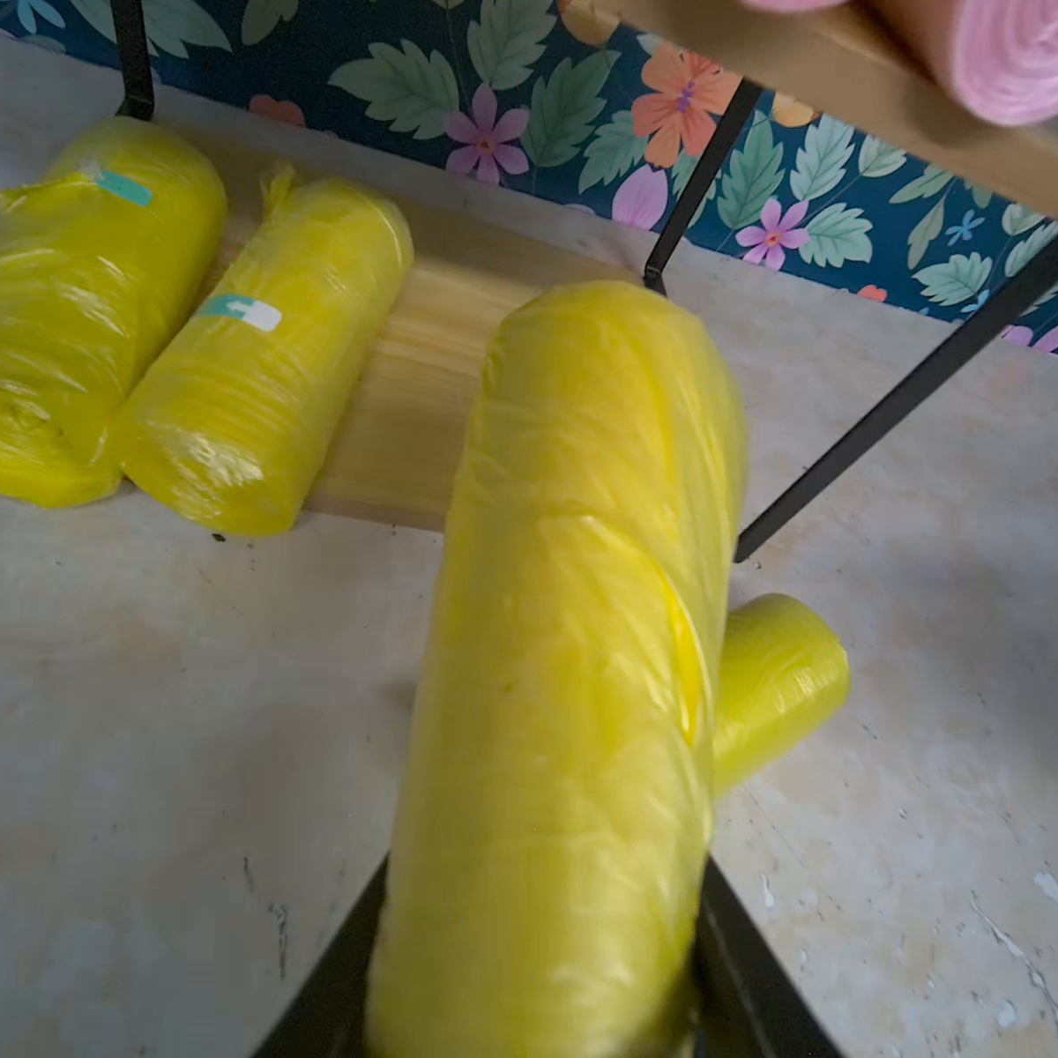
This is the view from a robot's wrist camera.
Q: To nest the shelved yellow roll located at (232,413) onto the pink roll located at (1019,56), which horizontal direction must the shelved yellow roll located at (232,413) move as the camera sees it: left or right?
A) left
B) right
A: B
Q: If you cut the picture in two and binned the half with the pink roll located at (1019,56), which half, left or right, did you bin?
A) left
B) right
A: B
